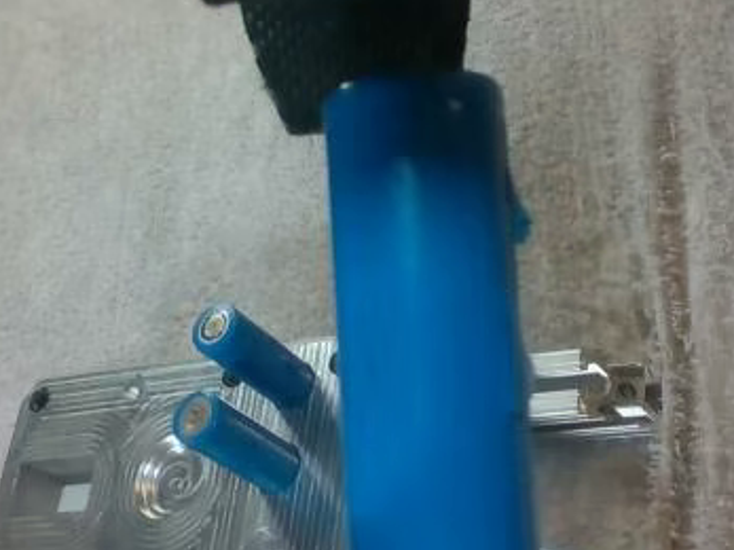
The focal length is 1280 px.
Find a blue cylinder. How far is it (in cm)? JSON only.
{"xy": [424, 259], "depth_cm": 10.1}
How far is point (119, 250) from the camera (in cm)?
61.8
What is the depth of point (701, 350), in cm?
44.1
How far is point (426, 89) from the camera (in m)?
0.10
